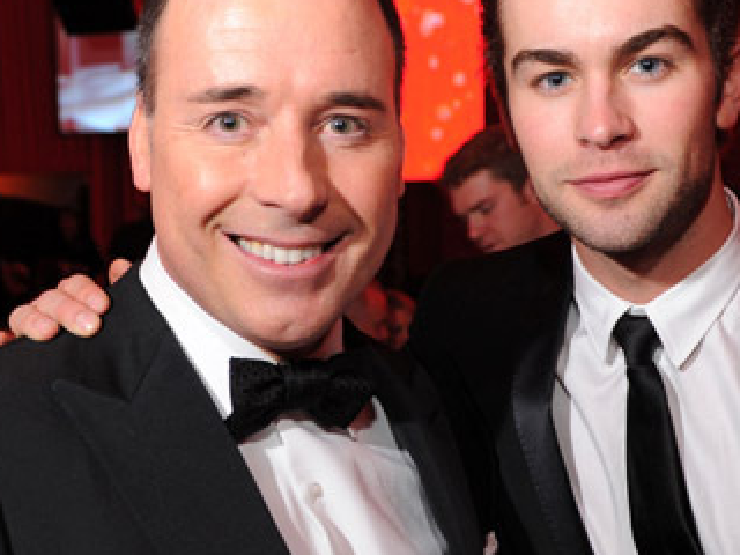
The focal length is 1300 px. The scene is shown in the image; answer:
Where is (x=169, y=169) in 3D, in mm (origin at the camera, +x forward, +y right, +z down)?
(1222, -185, -100)

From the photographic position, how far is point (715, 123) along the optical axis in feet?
5.26

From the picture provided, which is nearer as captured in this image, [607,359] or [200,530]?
[200,530]

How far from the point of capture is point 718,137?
162 cm

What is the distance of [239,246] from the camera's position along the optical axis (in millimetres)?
1223

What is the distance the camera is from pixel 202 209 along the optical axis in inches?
47.8

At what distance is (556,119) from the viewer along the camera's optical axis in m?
1.56

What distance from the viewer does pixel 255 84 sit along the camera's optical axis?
3.87ft

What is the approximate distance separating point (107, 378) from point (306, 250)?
218 millimetres

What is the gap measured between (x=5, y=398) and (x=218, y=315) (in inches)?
8.4

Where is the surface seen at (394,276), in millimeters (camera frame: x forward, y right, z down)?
(6354, 119, -6)

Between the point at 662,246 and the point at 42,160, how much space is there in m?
11.4

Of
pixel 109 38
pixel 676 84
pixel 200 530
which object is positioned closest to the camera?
pixel 200 530

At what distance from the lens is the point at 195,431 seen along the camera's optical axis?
119 cm

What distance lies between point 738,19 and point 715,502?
613mm

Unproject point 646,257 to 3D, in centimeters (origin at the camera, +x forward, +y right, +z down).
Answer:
(161, 34, -2)

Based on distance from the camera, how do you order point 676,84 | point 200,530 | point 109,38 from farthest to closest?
point 109,38
point 676,84
point 200,530

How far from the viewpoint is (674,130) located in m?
1.53

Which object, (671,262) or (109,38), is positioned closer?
(671,262)

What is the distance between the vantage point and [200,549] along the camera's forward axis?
3.73 feet

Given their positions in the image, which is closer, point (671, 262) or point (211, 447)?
point (211, 447)

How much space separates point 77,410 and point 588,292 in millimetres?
756

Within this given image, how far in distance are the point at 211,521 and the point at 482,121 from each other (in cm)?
893
